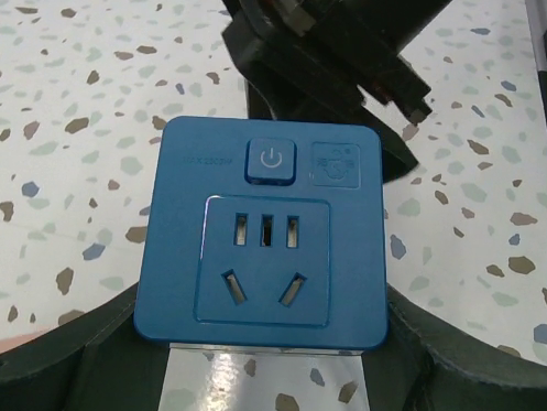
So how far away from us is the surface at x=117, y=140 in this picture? It's roughly 36.3cm from the lens.
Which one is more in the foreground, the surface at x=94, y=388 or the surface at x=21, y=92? Going with the surface at x=94, y=388.
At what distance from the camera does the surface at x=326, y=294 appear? It's about 9.8cm away.
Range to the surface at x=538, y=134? The surface at x=538, y=134 sits about 37.0cm away.
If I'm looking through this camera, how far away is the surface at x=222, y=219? 10.3cm from the camera.
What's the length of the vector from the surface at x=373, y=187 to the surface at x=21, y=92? I get 39.8cm.
